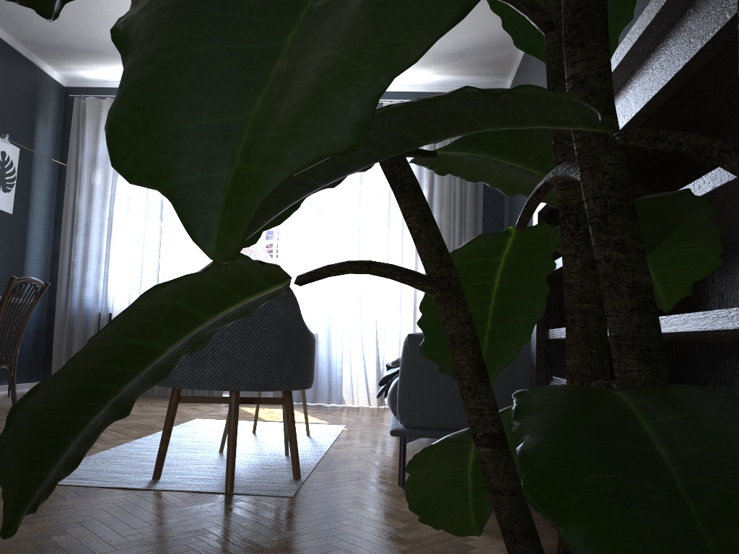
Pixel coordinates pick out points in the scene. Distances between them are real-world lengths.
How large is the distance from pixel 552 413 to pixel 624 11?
43cm

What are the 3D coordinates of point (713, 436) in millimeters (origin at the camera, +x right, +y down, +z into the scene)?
(97, 42, 181)

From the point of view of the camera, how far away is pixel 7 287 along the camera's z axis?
310cm

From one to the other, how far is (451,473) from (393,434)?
2035mm

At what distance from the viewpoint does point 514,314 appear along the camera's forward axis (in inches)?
15.7

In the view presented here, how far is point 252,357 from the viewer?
90.8 inches

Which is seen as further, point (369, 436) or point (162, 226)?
point (162, 226)

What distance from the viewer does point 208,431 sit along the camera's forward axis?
12.2ft

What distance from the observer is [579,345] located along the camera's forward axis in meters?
0.28

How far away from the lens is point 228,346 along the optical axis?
7.50ft

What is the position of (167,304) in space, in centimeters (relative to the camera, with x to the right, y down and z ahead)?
(-9, 1, 28)

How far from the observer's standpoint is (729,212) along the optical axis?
1.21 m

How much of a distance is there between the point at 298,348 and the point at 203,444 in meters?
1.13

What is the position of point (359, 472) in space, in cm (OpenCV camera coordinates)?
(-4, 78, 269)

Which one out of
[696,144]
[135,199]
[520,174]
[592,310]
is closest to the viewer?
[696,144]

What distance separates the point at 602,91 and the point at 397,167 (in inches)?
4.4

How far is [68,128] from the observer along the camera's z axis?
623 cm

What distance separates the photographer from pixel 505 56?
5.39m

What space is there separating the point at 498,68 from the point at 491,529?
461 centimetres

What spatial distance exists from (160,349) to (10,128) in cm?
611

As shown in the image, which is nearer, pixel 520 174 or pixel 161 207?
pixel 520 174

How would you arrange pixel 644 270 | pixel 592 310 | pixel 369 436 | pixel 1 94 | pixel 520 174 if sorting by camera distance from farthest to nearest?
pixel 1 94 > pixel 369 436 > pixel 520 174 > pixel 592 310 > pixel 644 270

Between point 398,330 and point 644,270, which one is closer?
point 644,270
